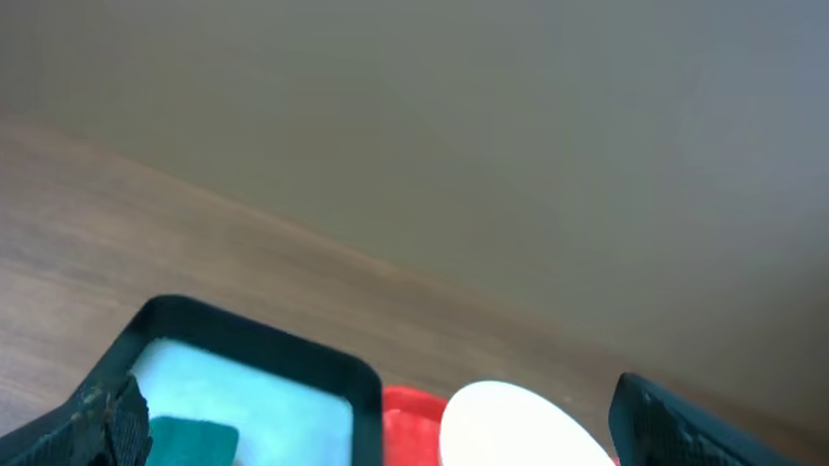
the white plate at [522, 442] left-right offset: 130mm right.
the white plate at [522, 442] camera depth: 418mm.
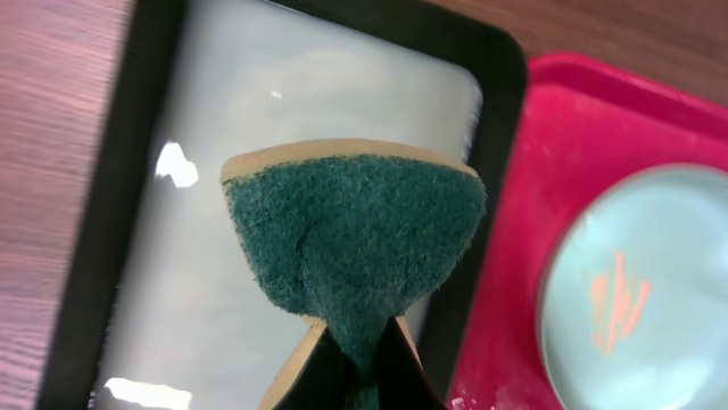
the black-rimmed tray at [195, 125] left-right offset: 92mm left.
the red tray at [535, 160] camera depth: 233mm.
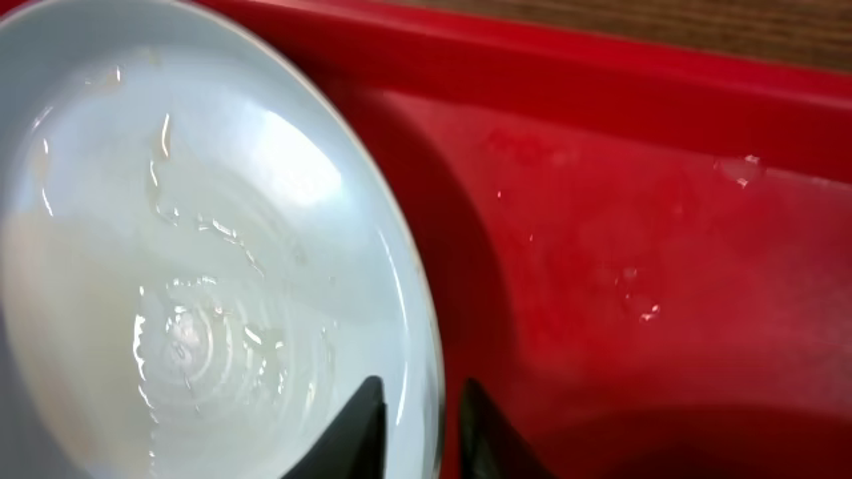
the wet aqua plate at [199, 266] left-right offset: 67mm left.
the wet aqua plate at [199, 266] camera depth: 128mm.
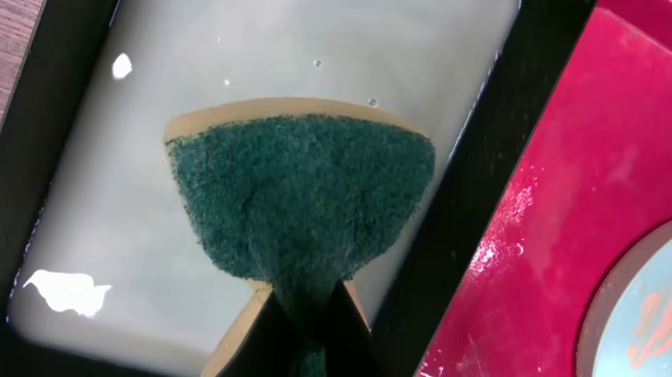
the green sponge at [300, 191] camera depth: 88mm.
